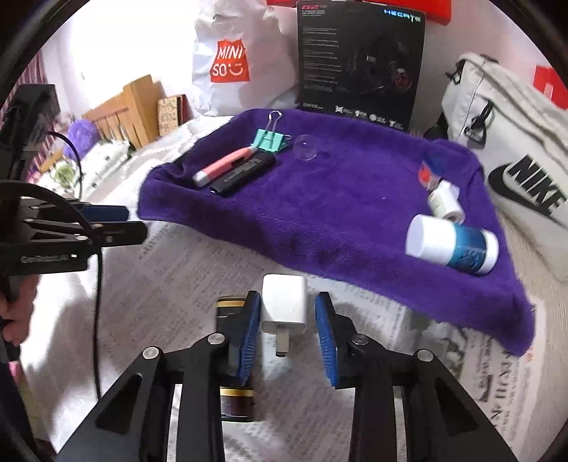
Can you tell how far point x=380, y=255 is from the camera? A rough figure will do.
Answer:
I'd estimate 117 mm.
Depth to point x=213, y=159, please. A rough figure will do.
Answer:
Estimated at 241 mm.
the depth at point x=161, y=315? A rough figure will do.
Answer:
It's about 132 mm away.
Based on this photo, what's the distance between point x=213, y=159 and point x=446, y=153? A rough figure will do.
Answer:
Around 294 mm, point to point.
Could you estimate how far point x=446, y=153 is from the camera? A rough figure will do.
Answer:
Approximately 209 mm.
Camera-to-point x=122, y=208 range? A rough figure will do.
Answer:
I'd say 169 mm.
